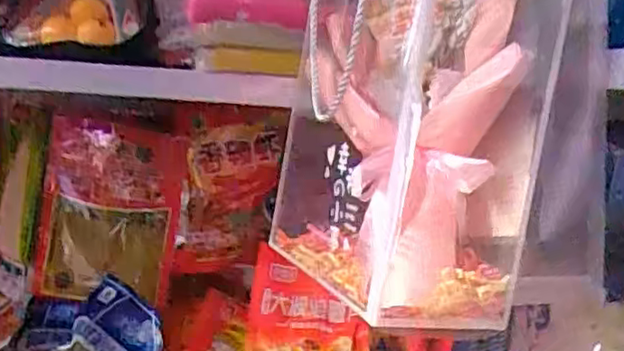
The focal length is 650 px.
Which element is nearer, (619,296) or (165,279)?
(619,296)

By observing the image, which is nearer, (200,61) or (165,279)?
(200,61)

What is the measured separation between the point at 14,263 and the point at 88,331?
0.184 m

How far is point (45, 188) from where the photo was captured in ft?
2.698

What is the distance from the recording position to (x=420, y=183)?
465 millimetres

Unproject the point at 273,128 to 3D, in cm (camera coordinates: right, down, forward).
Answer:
(-4.6, -5.7, 77.1)

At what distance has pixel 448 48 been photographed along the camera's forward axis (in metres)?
0.530

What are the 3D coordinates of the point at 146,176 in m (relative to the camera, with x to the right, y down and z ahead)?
(-0.205, 0.002, 0.799)

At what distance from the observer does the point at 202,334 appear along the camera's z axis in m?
0.798

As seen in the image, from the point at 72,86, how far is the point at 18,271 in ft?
1.227

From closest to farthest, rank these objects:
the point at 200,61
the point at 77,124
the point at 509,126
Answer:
the point at 509,126 < the point at 200,61 < the point at 77,124

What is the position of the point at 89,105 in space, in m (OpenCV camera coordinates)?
(-0.271, -0.086, 0.789)

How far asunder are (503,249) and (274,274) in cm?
39.7

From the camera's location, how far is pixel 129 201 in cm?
79.7

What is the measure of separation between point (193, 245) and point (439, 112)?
443mm

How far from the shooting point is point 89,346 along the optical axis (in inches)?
29.48

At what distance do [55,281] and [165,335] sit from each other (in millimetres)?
151

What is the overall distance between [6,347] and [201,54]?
428mm

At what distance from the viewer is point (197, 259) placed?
0.815 metres

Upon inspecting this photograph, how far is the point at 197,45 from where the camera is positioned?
617mm

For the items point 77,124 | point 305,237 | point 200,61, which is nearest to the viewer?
point 305,237

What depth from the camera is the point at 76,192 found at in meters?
0.803

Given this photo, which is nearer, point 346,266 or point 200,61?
point 346,266
